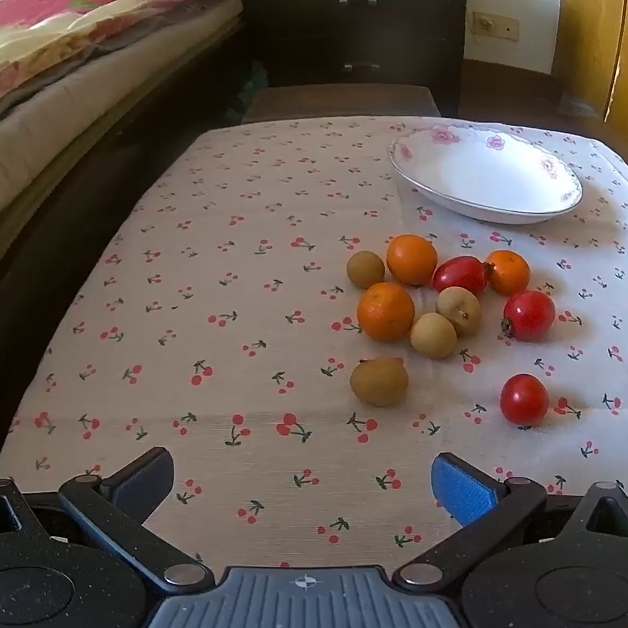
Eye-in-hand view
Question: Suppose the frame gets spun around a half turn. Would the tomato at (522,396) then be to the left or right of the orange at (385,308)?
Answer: Left.

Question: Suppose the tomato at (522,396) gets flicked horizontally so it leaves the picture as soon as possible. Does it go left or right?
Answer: Right.

